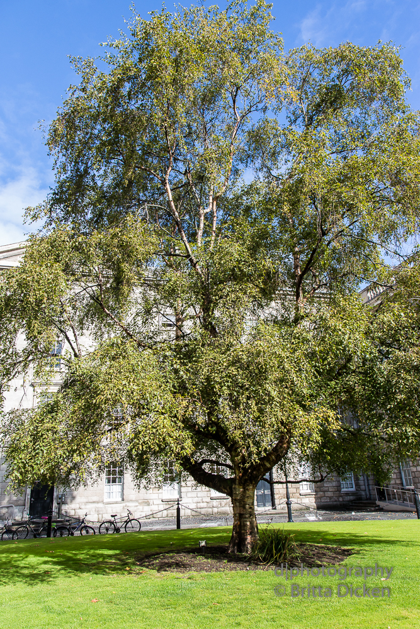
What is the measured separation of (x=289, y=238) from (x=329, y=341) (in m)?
3.22

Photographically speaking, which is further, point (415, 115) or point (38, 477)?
point (415, 115)

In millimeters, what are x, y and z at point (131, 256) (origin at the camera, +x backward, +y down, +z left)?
(-10398, -1328, 1800)

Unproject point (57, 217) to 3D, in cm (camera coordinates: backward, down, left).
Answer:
(-1274, -273, 430)

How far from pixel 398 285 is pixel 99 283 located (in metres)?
7.29

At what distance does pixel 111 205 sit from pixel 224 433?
7.01 meters

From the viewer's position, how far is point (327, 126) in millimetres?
12828

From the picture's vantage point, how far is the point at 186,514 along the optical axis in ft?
80.1

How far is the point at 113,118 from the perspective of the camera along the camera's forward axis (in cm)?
1188

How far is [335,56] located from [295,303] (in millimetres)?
7340

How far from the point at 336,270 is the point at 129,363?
6.44m

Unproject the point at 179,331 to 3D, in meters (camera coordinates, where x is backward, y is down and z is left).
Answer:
(-11.95, 0.46, 0.80)

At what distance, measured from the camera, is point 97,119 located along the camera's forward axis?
40.1 feet

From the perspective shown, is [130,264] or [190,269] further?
[190,269]

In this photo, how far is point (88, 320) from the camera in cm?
1302

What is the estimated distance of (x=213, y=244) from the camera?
11.2 meters

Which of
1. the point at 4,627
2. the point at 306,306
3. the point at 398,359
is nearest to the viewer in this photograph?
the point at 4,627

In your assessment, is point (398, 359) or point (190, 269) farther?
point (190, 269)

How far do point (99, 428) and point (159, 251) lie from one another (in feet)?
16.3

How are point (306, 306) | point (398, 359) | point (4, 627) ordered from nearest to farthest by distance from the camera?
point (4, 627)
point (398, 359)
point (306, 306)

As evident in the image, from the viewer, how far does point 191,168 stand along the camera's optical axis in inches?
517

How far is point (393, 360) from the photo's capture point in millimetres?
9492

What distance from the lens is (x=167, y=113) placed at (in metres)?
11.6
